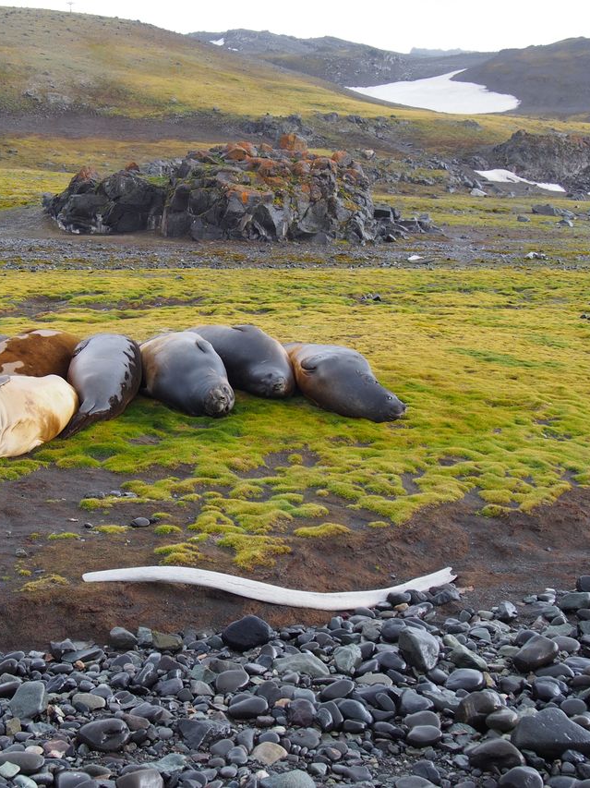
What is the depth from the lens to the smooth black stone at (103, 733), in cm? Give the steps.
Edges: (78, 737), (129, 731)
Actual size across the view ≈ 31.5 cm
Apparent size = sqrt((129 - 78)^2 + (737 - 731)^2) = 51 px
Focal length ≈ 830 px
Distance = focal length * actual size / apparent size = 830 * 31.5 / 51 = 512.6 cm
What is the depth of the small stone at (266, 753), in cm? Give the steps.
Edges: (250, 754), (287, 753)
Actual size across the view ≈ 22.0 cm
Apparent size = sqrt((287 - 250)^2 + (754 - 753)^2) = 37 px
Distance = focal length * actual size / apparent size = 830 * 22.0 / 37 = 493.5 cm
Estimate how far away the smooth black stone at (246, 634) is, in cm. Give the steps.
Edges: (224, 645), (268, 624)
Actual size across the view ≈ 37.0 cm
Apparent size = sqrt((268 - 224)^2 + (645 - 624)^2) = 49 px
Distance = focal length * actual size / apparent size = 830 * 37.0 / 49 = 626.7 cm
